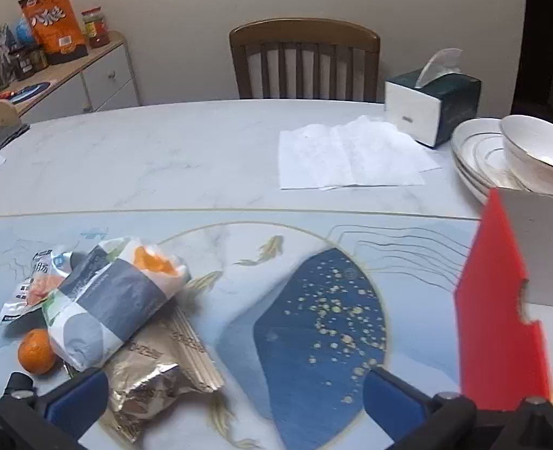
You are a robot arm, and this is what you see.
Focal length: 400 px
Find how much deeper point 536,95 is than point 460,302 in this image. [inches] 85.7 inches.
Hey, which is nearer the camera, point 526,349 or point 293,29? Point 526,349.
Let me know the depth of point 239,31. [inches] 43.2 inches.
How far back from the lens is point 84,309? [inches] 9.6 inches.
What is the depth value of point 480,244? [inches] 10.1 inches.
